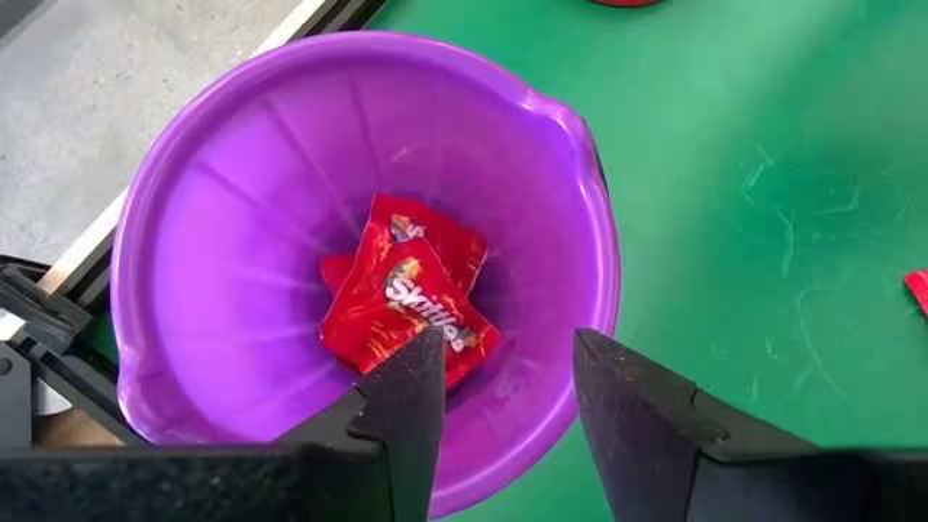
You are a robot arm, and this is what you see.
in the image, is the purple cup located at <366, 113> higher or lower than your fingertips higher
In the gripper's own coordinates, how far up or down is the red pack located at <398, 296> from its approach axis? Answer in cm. down 3.7
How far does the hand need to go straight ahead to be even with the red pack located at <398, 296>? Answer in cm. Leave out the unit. 11.3
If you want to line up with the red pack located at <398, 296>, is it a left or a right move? left
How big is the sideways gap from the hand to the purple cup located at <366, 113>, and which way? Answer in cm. left 5.3
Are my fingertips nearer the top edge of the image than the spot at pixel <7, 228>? no
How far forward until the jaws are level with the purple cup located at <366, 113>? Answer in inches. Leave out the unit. 4.3
